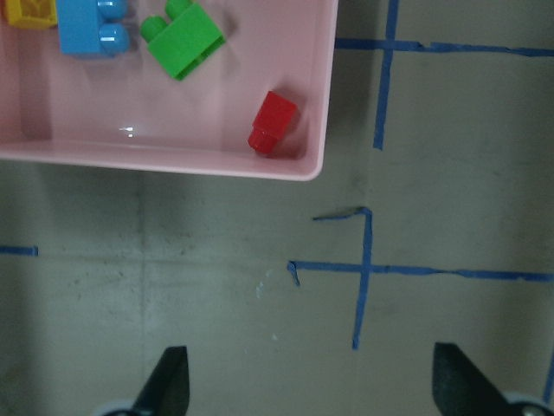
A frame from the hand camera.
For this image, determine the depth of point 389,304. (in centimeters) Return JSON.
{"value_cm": 46.2}
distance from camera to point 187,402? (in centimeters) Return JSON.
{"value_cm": 14.5}
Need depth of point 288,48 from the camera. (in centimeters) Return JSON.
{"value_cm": 40.4}
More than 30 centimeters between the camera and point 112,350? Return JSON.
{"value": true}
